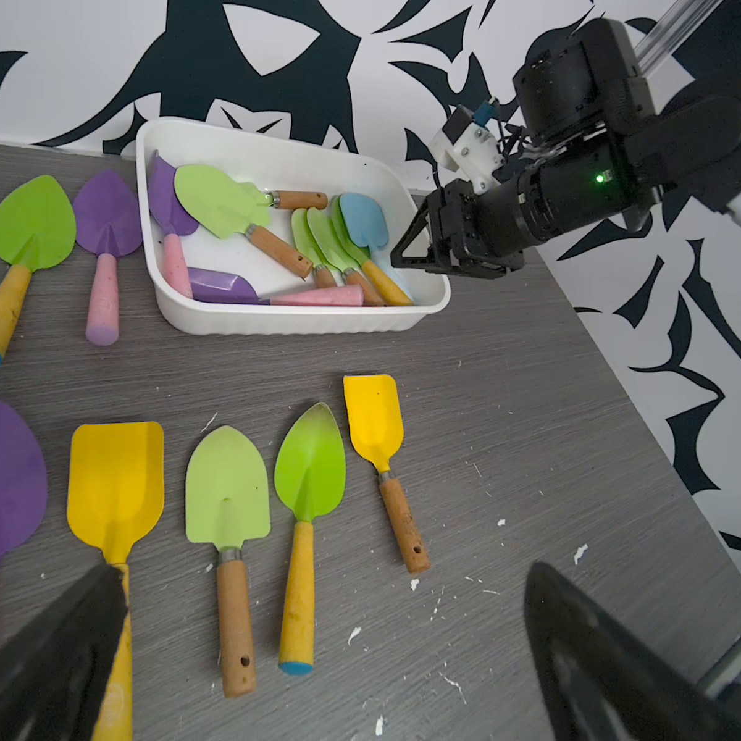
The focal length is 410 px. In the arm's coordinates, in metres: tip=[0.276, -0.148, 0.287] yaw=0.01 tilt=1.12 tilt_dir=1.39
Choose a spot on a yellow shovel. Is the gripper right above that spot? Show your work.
Yellow shovel: at (115, 480)
Where the gripper would land: (178, 644)
Error right in the image ≈ -0.069 m
Error up in the image ≈ 0.099 m
Image right, in the arm's axes = (cos(yaw), sin(yaw)) = (cos(0.01), sin(0.01)) = (1.000, 0.010)
Image up, in the arm's axes = (-sin(yaw), cos(yaw)) = (-0.010, 1.000)
Move = error right * image right + error up * image up = -0.069 * (1.000, 0.010) + 0.099 * (-0.010, 1.000) = (-0.070, 0.098) m
Goal = tip + move = (0.276, -0.148) + (-0.070, 0.098) = (0.206, -0.050) m
Distance to move = sqrt((-0.070)^2 + 0.098^2) = 0.120 m
Lined up (within 0.02 m)? 0.120 >= 0.02, so no
